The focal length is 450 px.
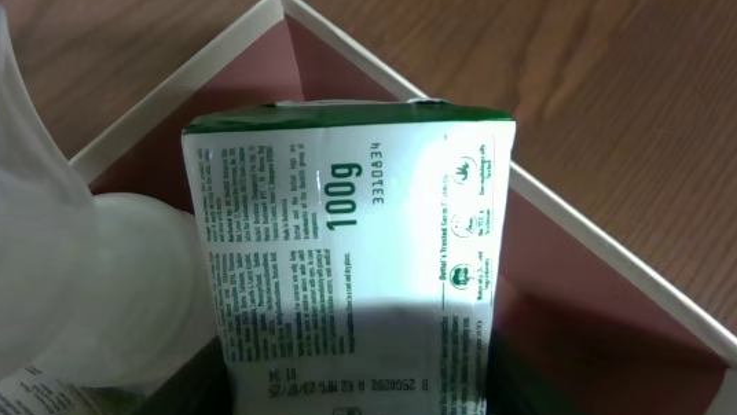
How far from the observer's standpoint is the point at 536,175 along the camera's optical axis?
235mm

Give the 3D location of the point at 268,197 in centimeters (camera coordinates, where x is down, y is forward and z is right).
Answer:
(-0.2, 6.8, -1.5)

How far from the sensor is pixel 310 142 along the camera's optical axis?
0.066m

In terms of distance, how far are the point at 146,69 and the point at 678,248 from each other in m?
0.299

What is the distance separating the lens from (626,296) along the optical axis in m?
0.143

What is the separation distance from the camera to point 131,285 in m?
0.100

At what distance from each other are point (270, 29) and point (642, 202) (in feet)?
0.654

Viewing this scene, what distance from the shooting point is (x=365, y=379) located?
0.077 meters

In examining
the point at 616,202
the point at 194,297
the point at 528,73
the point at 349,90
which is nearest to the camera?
the point at 194,297

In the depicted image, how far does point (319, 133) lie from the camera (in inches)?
2.59

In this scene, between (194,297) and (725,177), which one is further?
(725,177)

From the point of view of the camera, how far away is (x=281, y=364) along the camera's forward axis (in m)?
0.075

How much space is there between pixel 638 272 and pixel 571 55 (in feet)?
0.556

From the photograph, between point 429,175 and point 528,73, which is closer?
point 429,175

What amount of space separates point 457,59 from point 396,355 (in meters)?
0.213

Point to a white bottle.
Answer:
[2,265]

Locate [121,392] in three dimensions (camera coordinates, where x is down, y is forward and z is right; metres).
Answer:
(0.046, 0.107, -0.061)

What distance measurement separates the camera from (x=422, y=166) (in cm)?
6.8
